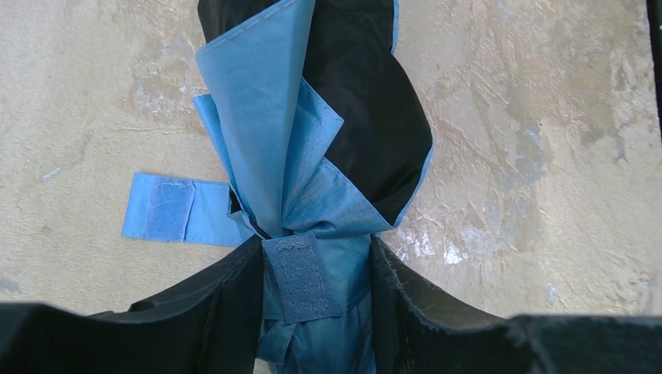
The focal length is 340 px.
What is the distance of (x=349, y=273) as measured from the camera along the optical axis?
0.114m

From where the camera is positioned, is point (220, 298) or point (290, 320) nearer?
point (220, 298)

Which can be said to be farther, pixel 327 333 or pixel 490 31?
pixel 490 31

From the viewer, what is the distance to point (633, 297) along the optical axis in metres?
0.172

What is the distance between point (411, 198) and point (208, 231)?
9.7 centimetres

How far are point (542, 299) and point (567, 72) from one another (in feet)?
0.427

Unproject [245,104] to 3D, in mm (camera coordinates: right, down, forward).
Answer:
(-26, -25, 98)

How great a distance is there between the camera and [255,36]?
0.092 m

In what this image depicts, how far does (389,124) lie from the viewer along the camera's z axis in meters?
0.116

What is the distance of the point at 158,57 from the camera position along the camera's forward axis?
17.4cm

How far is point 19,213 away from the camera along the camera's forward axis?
154 mm

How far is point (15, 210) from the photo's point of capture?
0.506ft

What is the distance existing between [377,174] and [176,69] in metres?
0.129

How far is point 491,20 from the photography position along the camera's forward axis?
0.196 meters

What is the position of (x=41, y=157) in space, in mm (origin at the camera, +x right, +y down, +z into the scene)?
(-142, -16, 160)

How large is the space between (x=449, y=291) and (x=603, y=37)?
0.181 m

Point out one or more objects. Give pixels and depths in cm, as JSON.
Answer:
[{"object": "loose velcro strap", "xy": [159, 206], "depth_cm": 16.0}]

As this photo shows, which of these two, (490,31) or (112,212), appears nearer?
(112,212)
